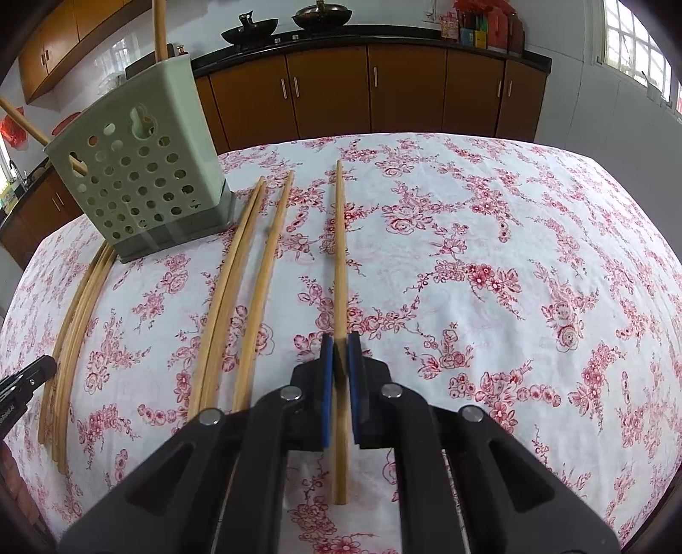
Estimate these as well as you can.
Q: Depth of pixel x=363, y=319 from the viewer (meters)? Return JSON.
A: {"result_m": 0.140}
Q: Quick check: how far is pixel x=423, y=368 from pixel x=380, y=184 (meters)? Return JSON.
A: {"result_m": 0.161}
Q: I'd like the distance from the camera to pixel x=380, y=184. Use meters. Return JSON.
A: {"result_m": 0.219}
Q: Please verify whether the lens is less than 0.087m from pixel x=157, y=314. Return JSON.
A: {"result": false}
